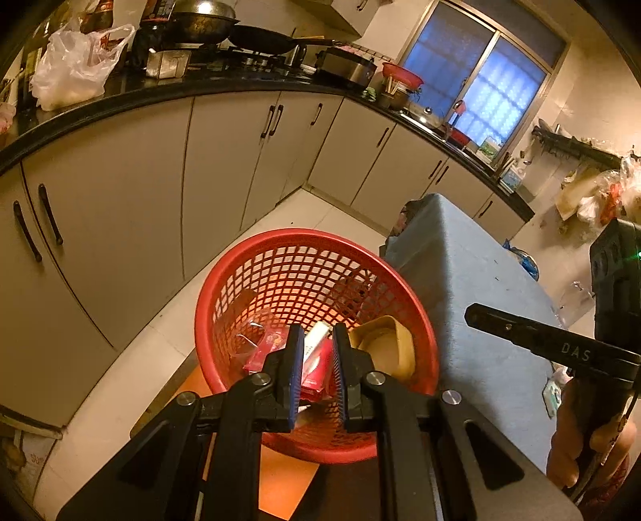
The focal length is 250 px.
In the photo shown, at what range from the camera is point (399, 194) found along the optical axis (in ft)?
4.90

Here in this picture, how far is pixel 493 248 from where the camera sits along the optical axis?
20.10 inches

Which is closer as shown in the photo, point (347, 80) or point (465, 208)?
point (347, 80)

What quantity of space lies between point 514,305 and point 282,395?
493 millimetres

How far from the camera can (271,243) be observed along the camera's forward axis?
22.4 cm

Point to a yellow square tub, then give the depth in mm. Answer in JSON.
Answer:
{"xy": [384, 344], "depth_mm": 214}

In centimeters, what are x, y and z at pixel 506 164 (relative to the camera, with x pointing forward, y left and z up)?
(137.5, -146.5, 79.4)

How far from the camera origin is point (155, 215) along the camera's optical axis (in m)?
0.52

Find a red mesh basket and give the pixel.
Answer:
[288,276]

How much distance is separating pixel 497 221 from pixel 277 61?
5.167ft

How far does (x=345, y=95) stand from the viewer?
3.982 ft

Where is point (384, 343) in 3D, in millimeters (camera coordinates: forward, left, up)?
(215, -61, -71)

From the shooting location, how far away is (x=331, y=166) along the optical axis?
1564 mm

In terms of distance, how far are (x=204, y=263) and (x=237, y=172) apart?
0.41 meters

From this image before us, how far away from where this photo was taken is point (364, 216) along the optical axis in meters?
1.69

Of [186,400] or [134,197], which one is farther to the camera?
[134,197]

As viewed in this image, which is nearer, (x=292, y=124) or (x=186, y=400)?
(x=186, y=400)

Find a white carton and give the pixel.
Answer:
[314, 340]

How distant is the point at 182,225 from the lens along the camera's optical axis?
2.196 feet

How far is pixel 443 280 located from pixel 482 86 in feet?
7.00
